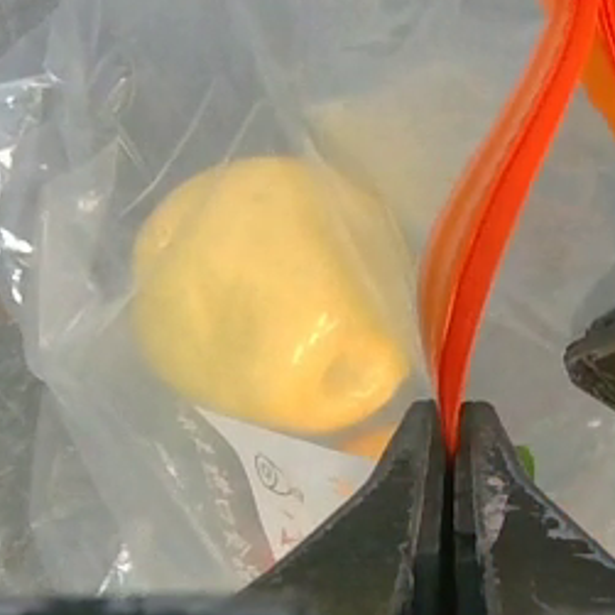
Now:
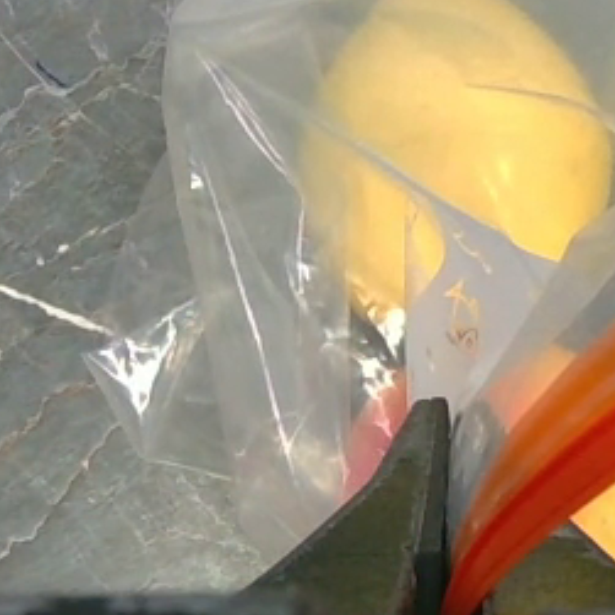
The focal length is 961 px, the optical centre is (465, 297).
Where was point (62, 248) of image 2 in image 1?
out of view
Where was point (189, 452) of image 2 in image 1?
out of view
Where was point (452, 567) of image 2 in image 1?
on the gripper
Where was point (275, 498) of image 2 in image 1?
out of view
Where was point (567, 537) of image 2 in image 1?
on the gripper
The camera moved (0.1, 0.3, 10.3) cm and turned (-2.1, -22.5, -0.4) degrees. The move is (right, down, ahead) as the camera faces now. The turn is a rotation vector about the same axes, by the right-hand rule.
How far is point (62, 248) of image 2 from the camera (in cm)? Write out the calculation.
In image 1: out of view, so can't triangulate
Estimated depth ≈ 26.6 cm
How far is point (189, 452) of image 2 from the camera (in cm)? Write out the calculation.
In image 1: out of view, so can't triangulate
Estimated depth ≈ 26.4 cm
